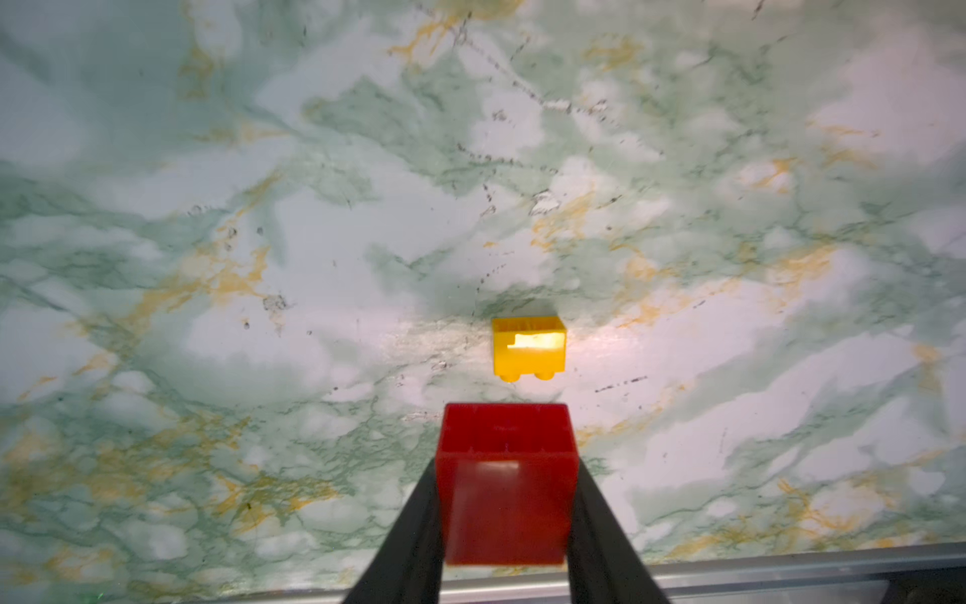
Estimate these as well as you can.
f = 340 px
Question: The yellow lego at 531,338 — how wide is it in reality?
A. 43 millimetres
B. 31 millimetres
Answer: B

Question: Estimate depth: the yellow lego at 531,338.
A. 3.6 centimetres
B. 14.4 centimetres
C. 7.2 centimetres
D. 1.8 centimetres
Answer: B

